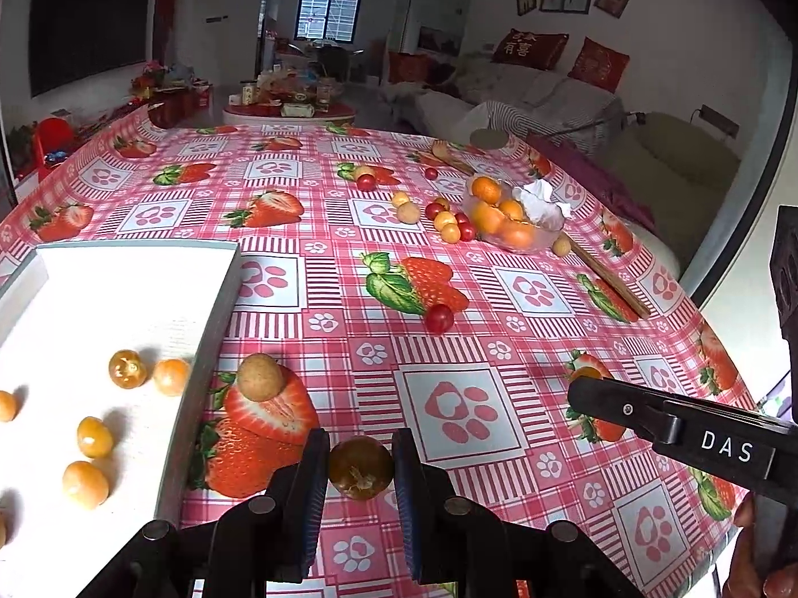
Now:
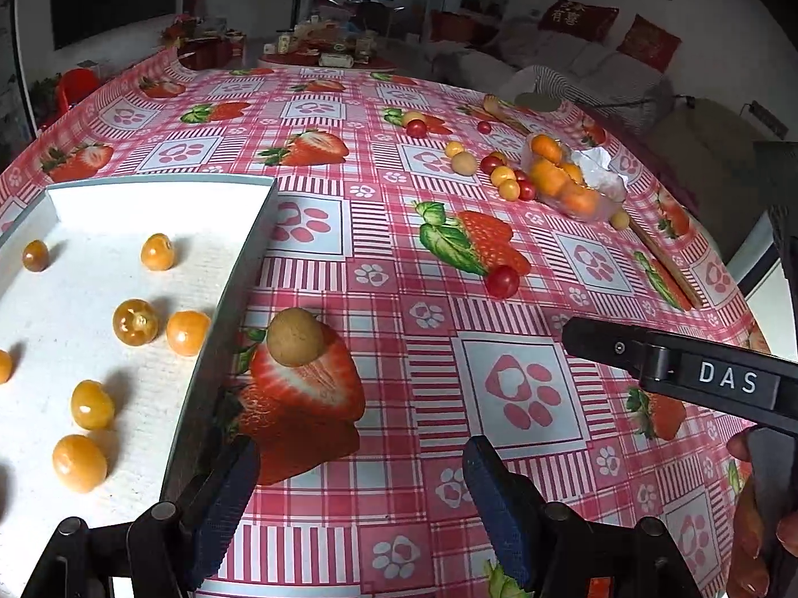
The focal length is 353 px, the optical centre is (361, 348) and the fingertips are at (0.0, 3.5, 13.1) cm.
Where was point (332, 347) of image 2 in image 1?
[291, 385]
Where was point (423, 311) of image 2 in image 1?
[369, 350]
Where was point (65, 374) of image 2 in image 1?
[67, 412]
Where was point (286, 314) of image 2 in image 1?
[252, 359]
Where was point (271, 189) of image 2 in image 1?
[235, 253]
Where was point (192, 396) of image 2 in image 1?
[178, 429]
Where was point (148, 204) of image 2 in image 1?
[129, 268]
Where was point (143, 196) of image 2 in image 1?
[124, 259]
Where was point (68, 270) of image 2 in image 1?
[62, 323]
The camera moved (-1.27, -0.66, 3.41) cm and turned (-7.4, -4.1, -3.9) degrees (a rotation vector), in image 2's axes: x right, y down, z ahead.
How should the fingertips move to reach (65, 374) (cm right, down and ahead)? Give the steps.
In image 1: (67, 412)
Lens distortion: too large to triangulate
Depth by eye ≈ 13.4 cm
Right of the camera ≈ -15.3 cm
Down from the camera ≈ 1.3 cm
From the fingertips = (right, down, depth) - fingertips = (-15.3, 1.3, 13.4) - (0.0, 3.5, 13.1) = (-15.3, -2.2, 0.3) cm
Between the fingers? no
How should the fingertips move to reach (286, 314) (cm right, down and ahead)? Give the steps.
In image 1: (252, 359)
Lens distortion: small
Corrected for the turn = (252, 359) rotated by (7.4, 4.1, 3.9) degrees = (280, 307)
Parallax in y = 307 - 314 = -7 px, too small to triangulate
Depth by eye ≈ 15.3 cm
Right of the camera = (x - centre x) × depth / focal length = (286 - 361) × 15.3 / 353 = -3.3 cm
Down from the camera = (y - centre y) × depth / focal length = (314 - 348) × 15.3 / 353 = -1.5 cm
From the fingertips = (right, down, depth) - fingertips = (-3.3, -1.5, 15.3) - (0.0, 3.5, 13.1) = (-3.3, -5.0, 2.2) cm
Between the fingers? no
